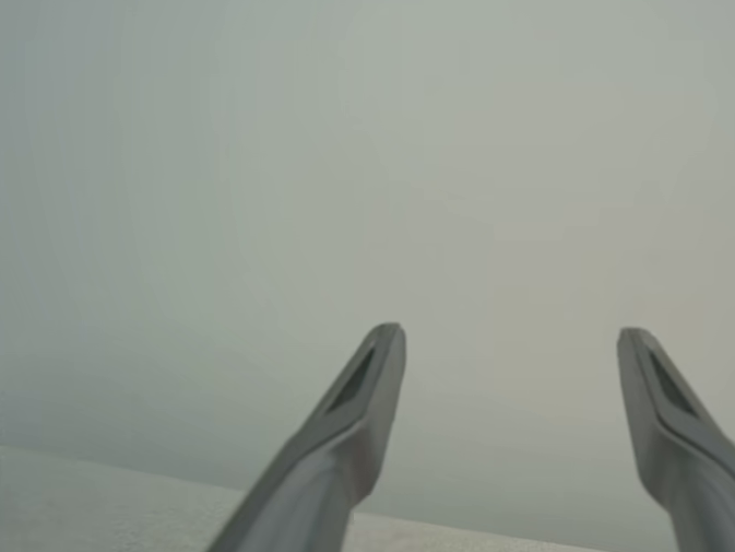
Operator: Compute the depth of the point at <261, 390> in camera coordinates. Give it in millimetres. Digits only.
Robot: 686
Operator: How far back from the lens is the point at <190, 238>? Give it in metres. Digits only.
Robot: 0.669
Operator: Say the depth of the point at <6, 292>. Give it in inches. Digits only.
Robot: 31.2
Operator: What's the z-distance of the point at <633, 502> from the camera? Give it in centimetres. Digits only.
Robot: 54.3
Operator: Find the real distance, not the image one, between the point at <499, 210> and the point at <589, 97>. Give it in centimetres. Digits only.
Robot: 13.6
